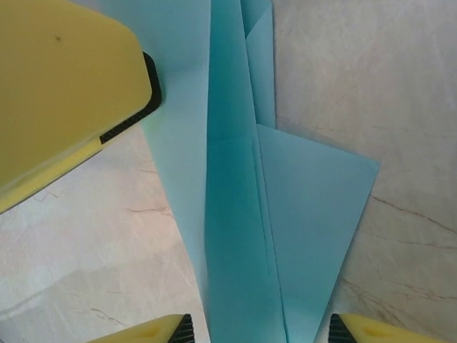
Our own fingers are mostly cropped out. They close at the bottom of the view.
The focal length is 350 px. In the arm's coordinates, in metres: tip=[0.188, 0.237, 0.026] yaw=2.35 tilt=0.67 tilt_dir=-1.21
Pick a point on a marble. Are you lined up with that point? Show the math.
Marble: at (418, 81)
Where the gripper would land if lowered vertically: (290, 308)
Offset right in the image ≈ 0.031 m
Offset up in the image ≈ 0.064 m
Image right, in the arm's axes = (cos(yaw), sin(yaw)) = (cos(2.35), sin(2.35)) = (-0.703, 0.711)
Image up, in the arm's axes = (-sin(yaw), cos(yaw)) = (-0.711, -0.703)
Move = offset right · image right + offset up · image up = 0.031 · (-0.703, 0.711) + 0.064 · (-0.711, -0.703) = (-0.067, -0.023) m
New position = tip + move = (0.188, 0.237) + (-0.067, -0.023) = (0.121, 0.214) m
Length of the move = √((-0.067)² + (-0.023)²) = 0.071 m
Lined up (within 0.02 m)? 0.071 ≥ 0.02, so no
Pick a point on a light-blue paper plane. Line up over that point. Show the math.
Light-blue paper plane: at (268, 200)
Where the gripper would land if lowered vertically: (290, 308)
Offset right in the image ≈ -0.007 m
Offset up in the image ≈ 0.033 m
Image right, in the arm's axes = (cos(yaw), sin(yaw)) = (cos(2.35), sin(2.35)) = (-0.703, 0.711)
Image up, in the arm's axes = (-sin(yaw), cos(yaw)) = (-0.711, -0.703)
Move = offset right · image right + offset up · image up = -0.007 · (-0.703, 0.711) + 0.033 · (-0.711, -0.703) = (-0.019, -0.028) m
New position = tip + move = (0.188, 0.237) + (-0.019, -0.028) = (0.169, 0.209) m
Length of the move = √((-0.019)² + (-0.028)²) = 0.034 m
Lined up before the move (within 0.02 m)? 0.034 ≥ 0.02, so no
